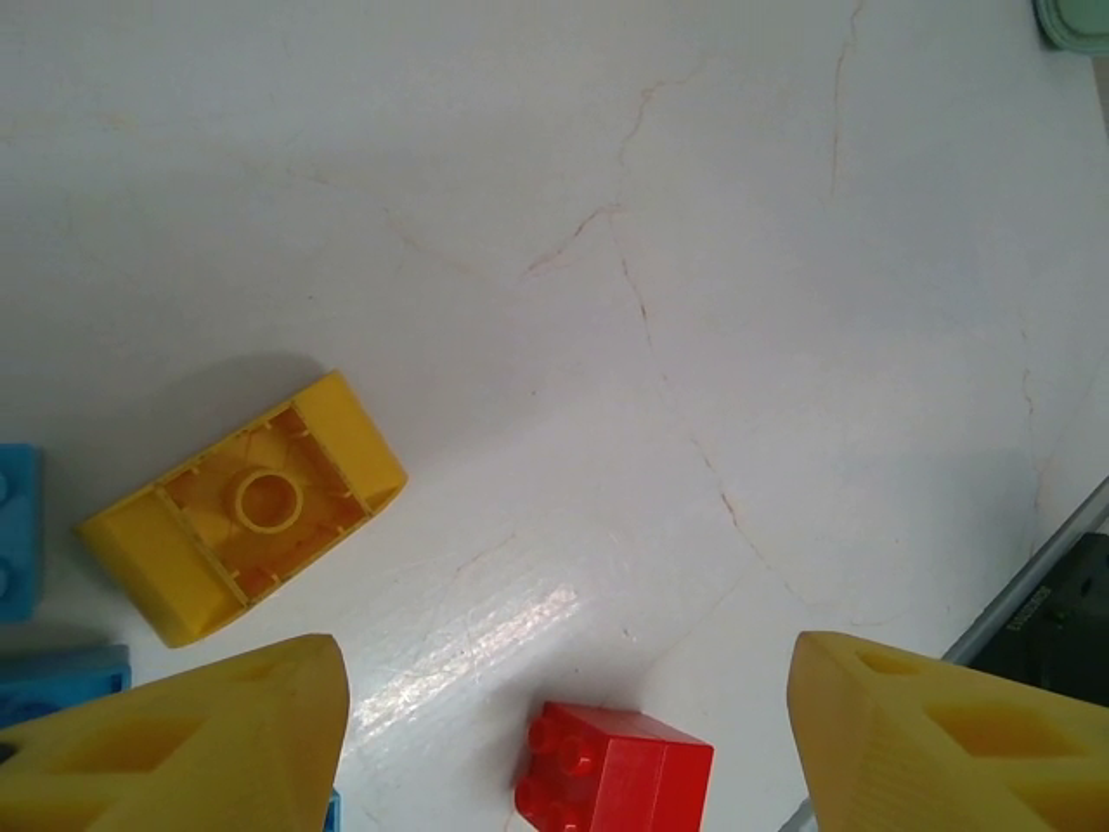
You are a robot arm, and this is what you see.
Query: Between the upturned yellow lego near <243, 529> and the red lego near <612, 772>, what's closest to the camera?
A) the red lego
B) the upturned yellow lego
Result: B
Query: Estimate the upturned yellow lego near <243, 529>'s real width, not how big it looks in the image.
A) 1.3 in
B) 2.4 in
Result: A
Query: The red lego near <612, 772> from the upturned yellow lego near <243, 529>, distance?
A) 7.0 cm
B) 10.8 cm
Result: B
